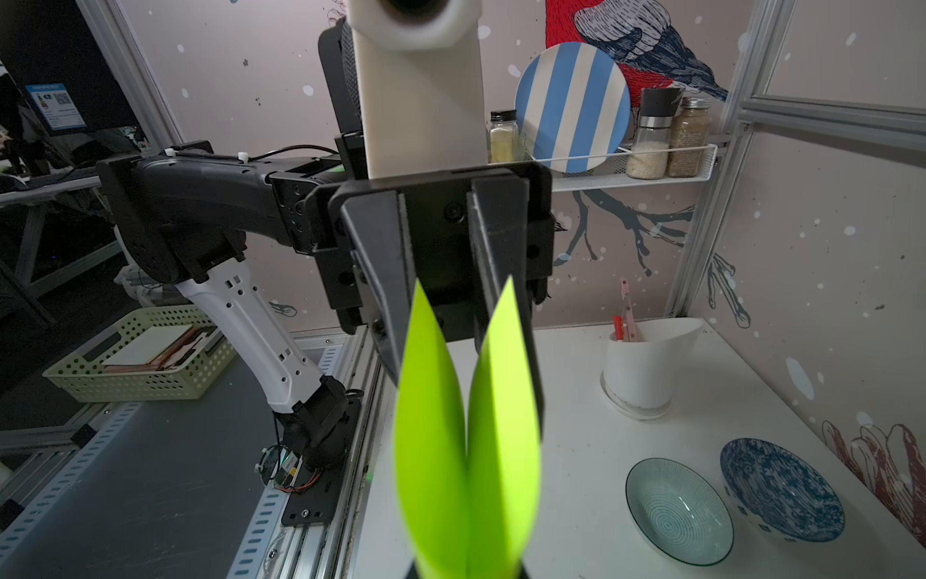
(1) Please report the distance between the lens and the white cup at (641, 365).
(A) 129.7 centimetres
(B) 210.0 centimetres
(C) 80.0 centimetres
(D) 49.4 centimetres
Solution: D
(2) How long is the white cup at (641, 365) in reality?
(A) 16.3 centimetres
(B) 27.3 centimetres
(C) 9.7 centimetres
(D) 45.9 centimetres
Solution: A
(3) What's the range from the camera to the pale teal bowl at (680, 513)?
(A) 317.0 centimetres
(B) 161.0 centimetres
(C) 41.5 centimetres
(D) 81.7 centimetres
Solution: C
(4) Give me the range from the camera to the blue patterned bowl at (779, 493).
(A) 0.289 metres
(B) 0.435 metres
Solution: B
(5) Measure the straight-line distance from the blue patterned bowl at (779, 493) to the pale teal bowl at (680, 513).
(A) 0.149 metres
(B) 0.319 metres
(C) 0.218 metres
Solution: A
